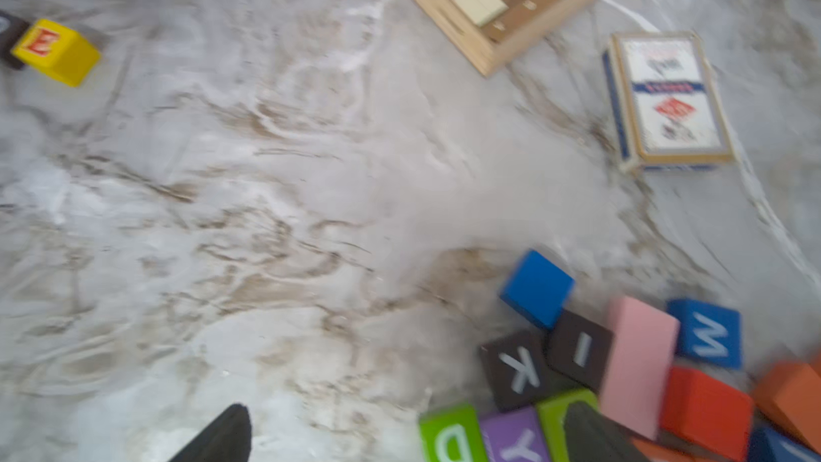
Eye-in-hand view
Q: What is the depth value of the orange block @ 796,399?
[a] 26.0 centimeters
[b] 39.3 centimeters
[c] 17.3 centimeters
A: [c]
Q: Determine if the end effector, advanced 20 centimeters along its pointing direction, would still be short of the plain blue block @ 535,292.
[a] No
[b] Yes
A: [a]
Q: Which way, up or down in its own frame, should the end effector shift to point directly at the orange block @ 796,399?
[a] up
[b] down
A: [b]
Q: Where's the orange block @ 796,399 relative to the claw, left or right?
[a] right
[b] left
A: [a]
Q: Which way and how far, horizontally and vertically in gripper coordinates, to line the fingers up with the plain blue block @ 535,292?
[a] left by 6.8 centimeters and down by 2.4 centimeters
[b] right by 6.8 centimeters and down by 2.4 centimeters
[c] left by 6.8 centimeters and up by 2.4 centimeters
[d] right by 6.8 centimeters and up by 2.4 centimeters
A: [b]
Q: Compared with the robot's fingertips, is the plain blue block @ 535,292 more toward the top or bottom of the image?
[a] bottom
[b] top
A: [b]
